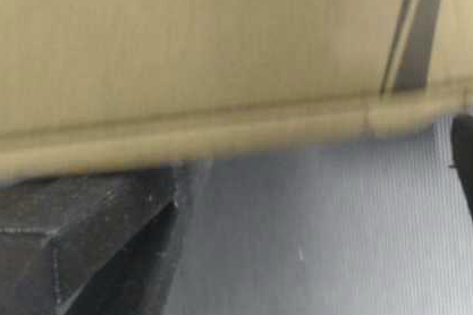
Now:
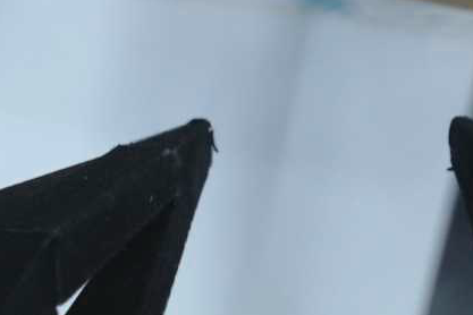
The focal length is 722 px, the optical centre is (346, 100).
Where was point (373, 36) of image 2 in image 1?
out of view
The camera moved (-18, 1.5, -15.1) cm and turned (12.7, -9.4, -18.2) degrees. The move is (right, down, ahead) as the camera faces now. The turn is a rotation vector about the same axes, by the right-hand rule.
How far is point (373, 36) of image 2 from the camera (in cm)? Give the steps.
Match in image 1: out of view, so can't triangulate
Estimated depth ≈ 33.6 cm
